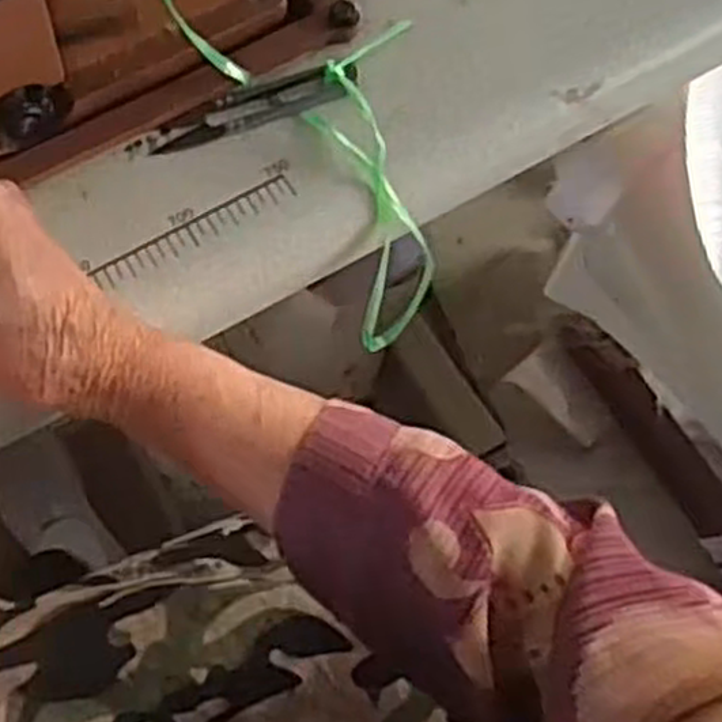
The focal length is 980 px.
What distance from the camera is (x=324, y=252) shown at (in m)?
0.446

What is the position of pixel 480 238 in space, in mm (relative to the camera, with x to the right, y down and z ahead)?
(140, -149, 1205)

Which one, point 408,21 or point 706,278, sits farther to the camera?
point 706,278

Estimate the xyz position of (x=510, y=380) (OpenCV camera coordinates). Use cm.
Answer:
(16.3, 1.6, 117.5)

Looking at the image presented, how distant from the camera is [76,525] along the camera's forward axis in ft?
3.026

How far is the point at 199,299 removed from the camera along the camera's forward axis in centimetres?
42.7

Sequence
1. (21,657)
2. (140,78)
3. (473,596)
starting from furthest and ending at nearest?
(21,657)
(140,78)
(473,596)

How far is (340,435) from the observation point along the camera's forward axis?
374mm

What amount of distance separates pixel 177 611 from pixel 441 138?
30.2 centimetres

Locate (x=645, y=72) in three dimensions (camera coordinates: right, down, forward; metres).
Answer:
(0.136, -0.141, 0.489)

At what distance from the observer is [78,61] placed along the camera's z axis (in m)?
0.434

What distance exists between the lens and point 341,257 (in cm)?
45.0

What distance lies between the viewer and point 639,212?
2.170ft

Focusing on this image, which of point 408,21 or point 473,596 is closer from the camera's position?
point 473,596

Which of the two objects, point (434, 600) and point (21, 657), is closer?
point (434, 600)

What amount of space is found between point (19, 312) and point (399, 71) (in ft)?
0.739

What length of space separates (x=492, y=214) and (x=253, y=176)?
31.29 inches

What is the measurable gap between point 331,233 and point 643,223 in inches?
11.46

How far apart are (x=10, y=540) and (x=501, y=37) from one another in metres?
0.701

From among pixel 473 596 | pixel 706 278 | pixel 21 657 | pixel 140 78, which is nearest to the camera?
pixel 473 596

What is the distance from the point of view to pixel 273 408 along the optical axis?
1.224 feet

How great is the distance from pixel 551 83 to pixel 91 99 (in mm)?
218

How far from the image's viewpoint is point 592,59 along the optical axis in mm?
478
